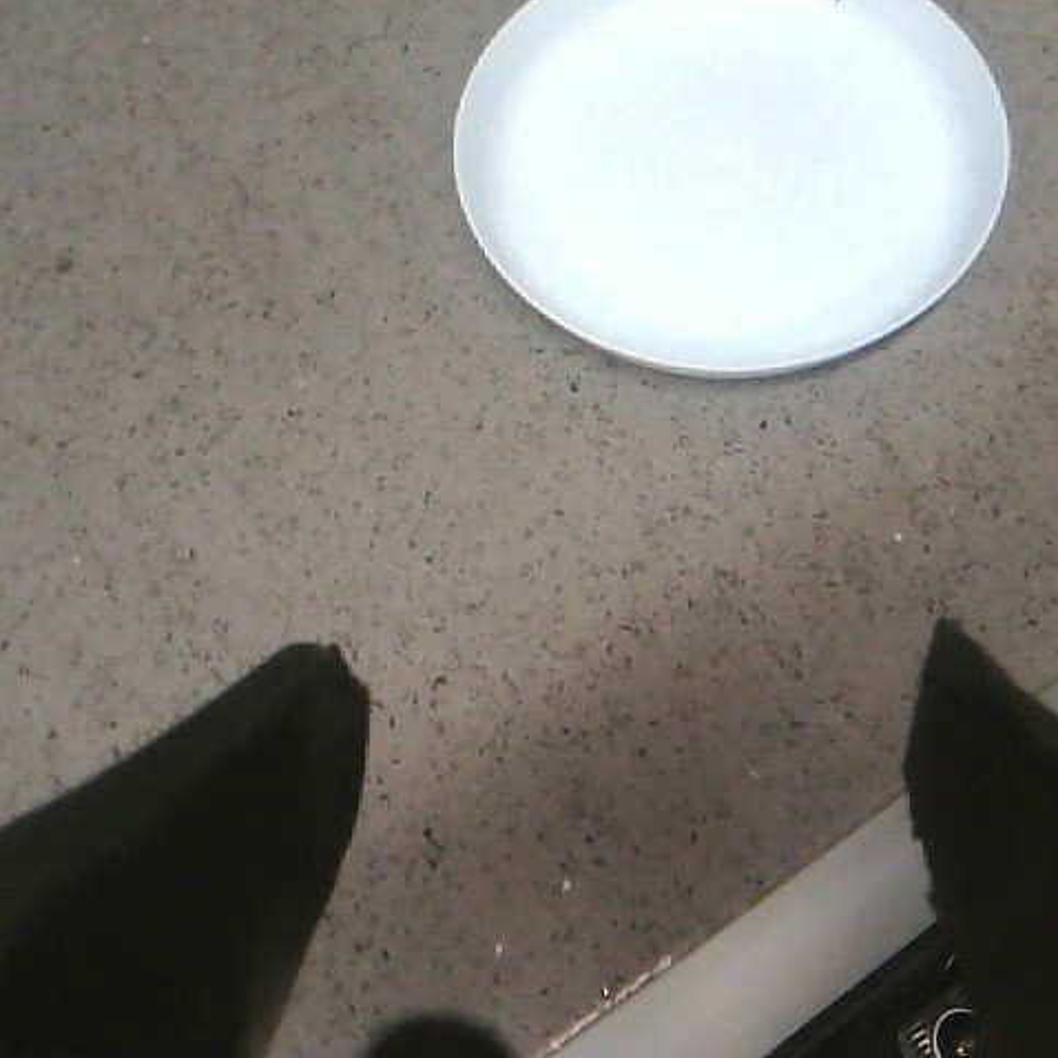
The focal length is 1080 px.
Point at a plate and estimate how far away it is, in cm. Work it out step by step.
Pixel: (731, 184)
Edge pixels: (457, 185), (1005, 185)
Size in the image = 1005 - 457 = 548 px
Real size ~ 17.9 cm
Distance from the camera = focal length * real size / size in the image = 1080 * 17.9 / 548 = 35.3 cm
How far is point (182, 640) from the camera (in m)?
0.32
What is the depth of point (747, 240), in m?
0.36
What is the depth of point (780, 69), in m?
0.39
